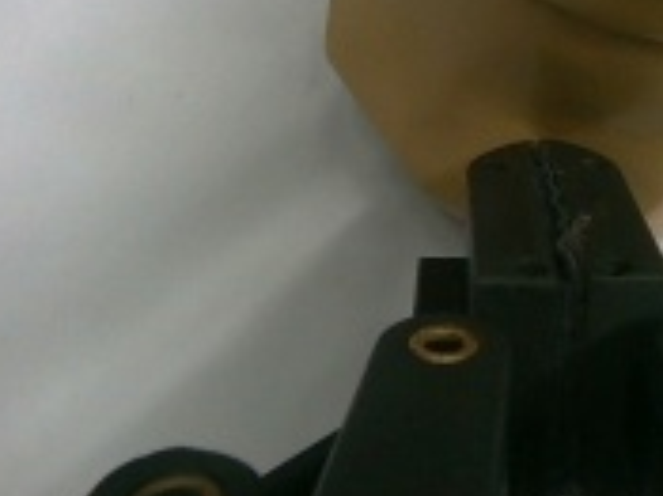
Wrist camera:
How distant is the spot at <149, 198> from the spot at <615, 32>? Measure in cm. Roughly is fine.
Estimated: 9 cm.
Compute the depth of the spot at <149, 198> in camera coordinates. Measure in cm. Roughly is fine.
Estimated at 14 cm.
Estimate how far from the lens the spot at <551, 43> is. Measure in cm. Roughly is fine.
I'd estimate 8 cm.
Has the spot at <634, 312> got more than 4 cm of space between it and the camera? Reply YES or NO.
YES.
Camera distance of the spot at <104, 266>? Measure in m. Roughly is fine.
It's 0.14 m away.
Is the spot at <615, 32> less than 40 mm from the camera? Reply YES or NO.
NO.
